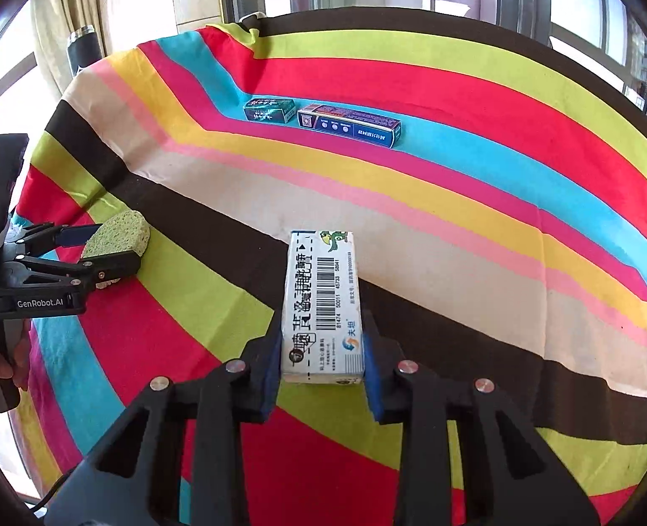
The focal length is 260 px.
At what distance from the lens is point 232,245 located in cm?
17.6

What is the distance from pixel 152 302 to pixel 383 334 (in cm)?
14.9

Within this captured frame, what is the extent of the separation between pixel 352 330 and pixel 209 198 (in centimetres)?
18.0

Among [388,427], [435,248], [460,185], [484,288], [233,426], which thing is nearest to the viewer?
[233,426]

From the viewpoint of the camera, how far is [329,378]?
0.096 m

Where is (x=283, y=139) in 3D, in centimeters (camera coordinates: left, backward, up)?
(4.7, -27.9, 14.6)

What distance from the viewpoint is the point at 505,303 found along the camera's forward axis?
0.441 ft

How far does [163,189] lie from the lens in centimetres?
23.1

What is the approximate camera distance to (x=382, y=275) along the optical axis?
0.507ft

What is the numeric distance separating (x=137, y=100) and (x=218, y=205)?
0.754ft

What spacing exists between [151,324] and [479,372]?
0.643 feet

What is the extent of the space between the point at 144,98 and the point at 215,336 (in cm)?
33.3

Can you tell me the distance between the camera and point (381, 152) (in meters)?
0.251

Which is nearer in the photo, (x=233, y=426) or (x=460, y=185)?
(x=233, y=426)

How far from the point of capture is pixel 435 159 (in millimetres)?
241

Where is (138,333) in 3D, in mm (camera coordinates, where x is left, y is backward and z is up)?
(120, -133, -47)

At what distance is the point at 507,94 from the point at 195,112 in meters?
0.405

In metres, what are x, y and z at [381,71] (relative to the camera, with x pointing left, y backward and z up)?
(-0.069, -0.242, 0.226)

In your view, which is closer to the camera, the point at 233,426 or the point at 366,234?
the point at 233,426

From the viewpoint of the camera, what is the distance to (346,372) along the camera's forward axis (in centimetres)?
9.5

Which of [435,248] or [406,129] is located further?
[406,129]

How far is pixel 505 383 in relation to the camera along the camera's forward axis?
0.340ft

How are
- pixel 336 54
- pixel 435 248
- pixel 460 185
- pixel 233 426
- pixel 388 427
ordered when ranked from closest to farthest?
pixel 233 426, pixel 388 427, pixel 435 248, pixel 460 185, pixel 336 54
